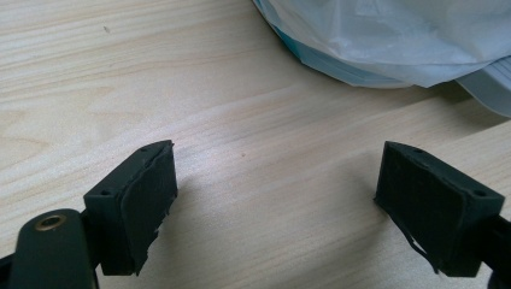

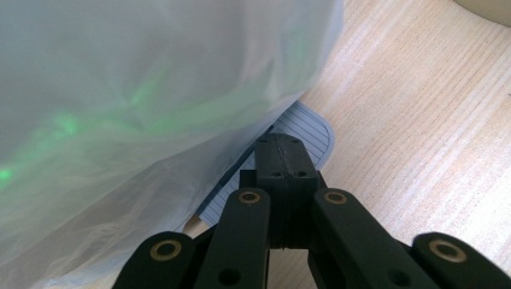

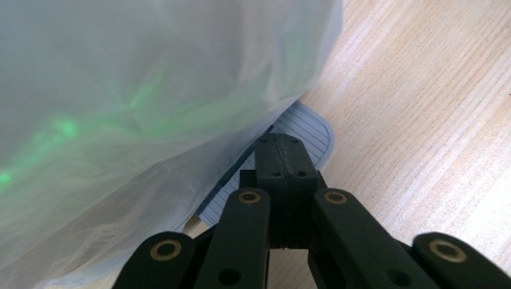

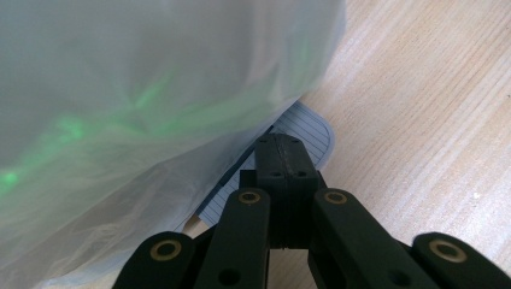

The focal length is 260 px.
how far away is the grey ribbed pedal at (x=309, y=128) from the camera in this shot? ~11.3 cm
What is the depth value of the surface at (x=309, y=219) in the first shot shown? ~13.3 cm
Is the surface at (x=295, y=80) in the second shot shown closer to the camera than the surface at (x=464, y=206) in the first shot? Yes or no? No
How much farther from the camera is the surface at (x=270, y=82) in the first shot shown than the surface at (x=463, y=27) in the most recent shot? 4.4 cm
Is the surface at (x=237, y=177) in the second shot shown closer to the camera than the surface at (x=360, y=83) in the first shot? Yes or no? Yes
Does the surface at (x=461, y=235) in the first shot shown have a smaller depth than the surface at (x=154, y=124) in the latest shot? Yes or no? Yes
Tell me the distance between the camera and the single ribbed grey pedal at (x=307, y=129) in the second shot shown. ~11.6 cm
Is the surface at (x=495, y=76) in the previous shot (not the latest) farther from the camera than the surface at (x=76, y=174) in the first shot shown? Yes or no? No
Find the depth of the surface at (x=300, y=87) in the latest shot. ~12.6 cm
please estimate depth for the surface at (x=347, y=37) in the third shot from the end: ~14.0 cm
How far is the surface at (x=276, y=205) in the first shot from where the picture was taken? ~13.5 cm
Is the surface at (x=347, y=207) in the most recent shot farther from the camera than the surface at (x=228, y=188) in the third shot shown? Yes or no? No
